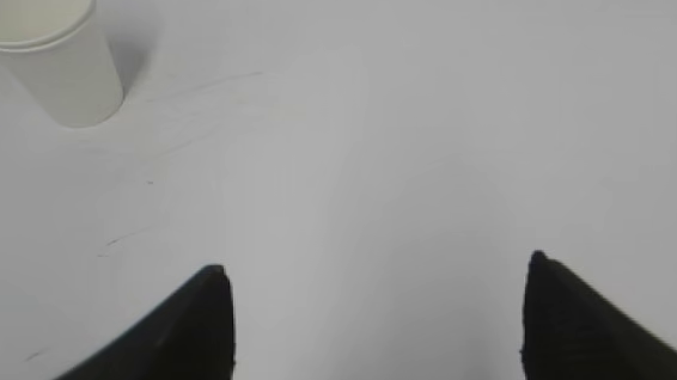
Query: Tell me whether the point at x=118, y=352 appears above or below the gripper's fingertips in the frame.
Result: below
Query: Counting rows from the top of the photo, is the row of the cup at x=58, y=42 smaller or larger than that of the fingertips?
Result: smaller
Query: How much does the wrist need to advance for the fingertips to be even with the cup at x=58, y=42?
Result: 25.6 centimeters
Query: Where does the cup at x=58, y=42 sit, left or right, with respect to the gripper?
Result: left
